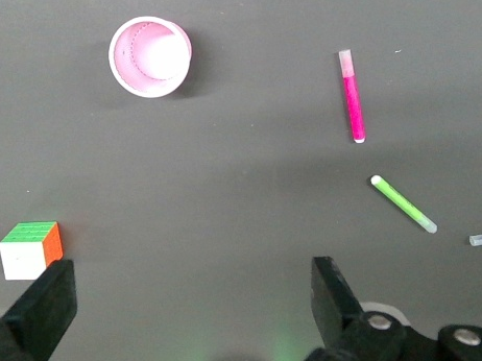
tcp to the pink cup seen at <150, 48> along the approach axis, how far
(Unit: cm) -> About 39.0 centimetres.
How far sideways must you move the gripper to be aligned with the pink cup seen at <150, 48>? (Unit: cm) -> Left 8.3 centimetres.
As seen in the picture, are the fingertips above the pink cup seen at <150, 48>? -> No.
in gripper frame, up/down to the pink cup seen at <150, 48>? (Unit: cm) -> Up 14.0 centimetres.
